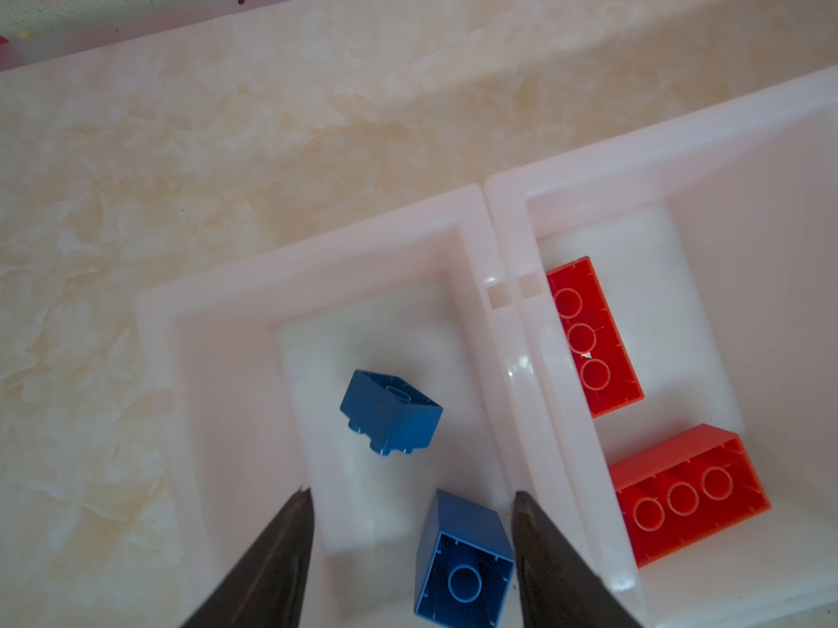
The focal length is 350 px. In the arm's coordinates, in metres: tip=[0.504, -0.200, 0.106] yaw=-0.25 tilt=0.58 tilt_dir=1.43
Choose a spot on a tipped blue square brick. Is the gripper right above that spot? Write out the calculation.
Tipped blue square brick: pixel (392, 416)
Where the gripper would land: (417, 450)
Error right in the picture ~ -0.010 m
Error up in the picture ~ 0.014 m
Picture right, in the arm's axes = (cos(yaw), sin(yaw)) = (cos(-0.25), sin(-0.25)) = (0.969, -0.247)
Picture up, in the arm's axes = (-sin(yaw), cos(yaw)) = (0.247, 0.969)
Move = error right * picture right + error up * picture up = -0.010 * (0.969, -0.247) + 0.014 * (0.247, 0.969) = (-0.006, 0.016) m
New position = tip + move = (0.504, -0.200) + (-0.006, 0.016) = (0.498, -0.184) m
Distance to move = sqrt((-0.006)**2 + 0.016**2) = 0.017 m
Lined up (within 0.02 m)? 0.017 < 0.02, so yes
